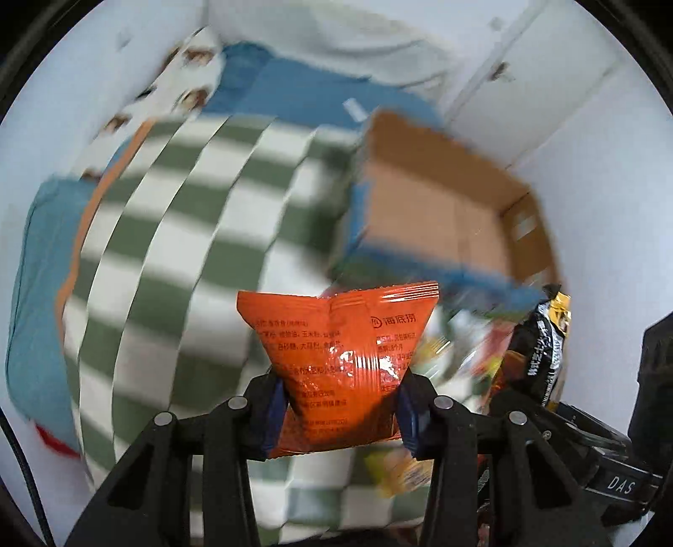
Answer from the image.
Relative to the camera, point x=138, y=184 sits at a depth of 26.8 cm.
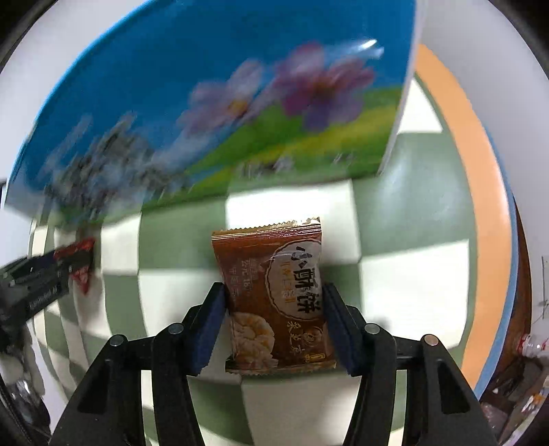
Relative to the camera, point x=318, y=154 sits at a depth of 9.8 cm.
